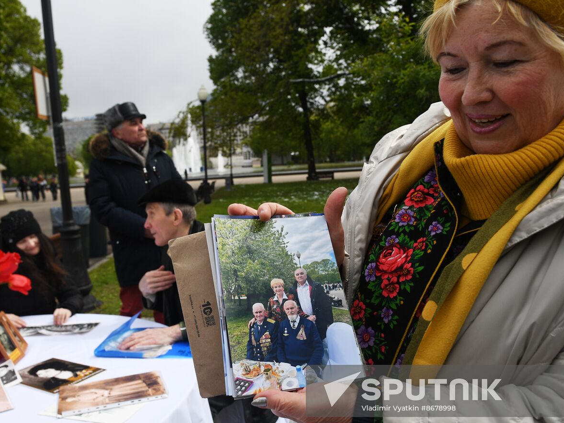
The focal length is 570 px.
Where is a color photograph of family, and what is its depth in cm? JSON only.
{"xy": [283, 296], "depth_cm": 75.1}
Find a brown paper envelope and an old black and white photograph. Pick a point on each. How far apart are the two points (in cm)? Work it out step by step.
Brown paper envelope: pixel (199, 311), depth ≈ 76.3 cm
Old black and white photograph: pixel (110, 392), depth ≈ 121.4 cm
Difference across the image ≈ 34.7 cm
Depth difference = 121.4 - 76.3 = 45.1 cm
Total distance = sqrt(difference across the image^2 + depth difference^2) = sqrt(34.7^2 + 45.1^2) = 56.9 cm
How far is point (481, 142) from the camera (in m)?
0.755
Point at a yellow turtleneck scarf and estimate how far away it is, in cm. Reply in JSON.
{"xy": [480, 205], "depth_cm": 75.8}
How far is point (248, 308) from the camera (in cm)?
74.2
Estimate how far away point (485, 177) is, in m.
0.737
